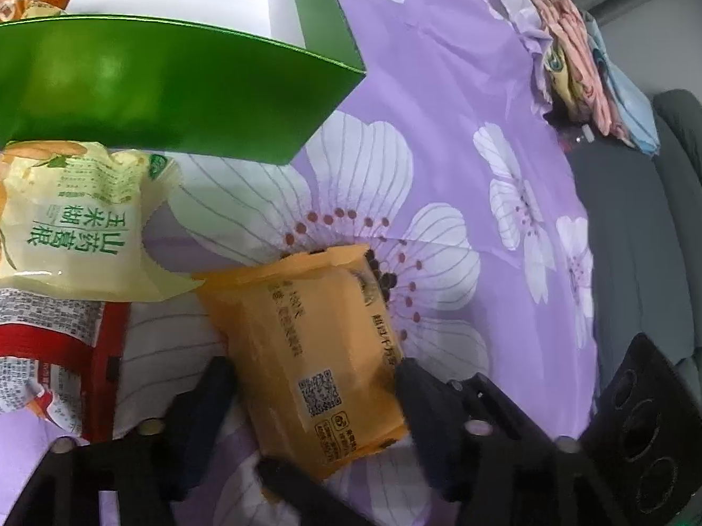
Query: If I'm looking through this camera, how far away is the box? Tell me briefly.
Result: I'd estimate 3.0 inches.
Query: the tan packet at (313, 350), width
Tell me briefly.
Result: About 2.4 inches.
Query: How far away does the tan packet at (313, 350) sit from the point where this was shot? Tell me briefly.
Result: 4.3 inches or so.
